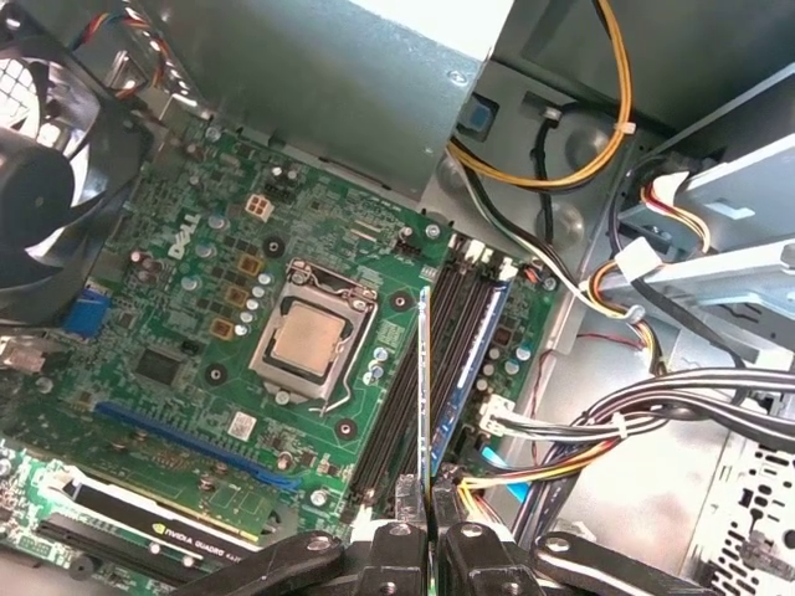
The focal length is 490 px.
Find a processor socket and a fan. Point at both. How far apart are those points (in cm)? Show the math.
Processor socket: at (316, 329), depth ≈ 26.4 cm
Fan: at (72, 143), depth ≈ 19.2 cm
Difference across the image ≈ 11.4 cm
Depth difference = 26.4 - 19.2 = 7.2 cm
Total distance = √(difference across the image² + depth difference²) = √(11.4² + 7.2²) = 13.5 cm
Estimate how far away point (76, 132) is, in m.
0.19
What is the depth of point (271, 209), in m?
0.27
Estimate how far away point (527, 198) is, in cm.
29.6
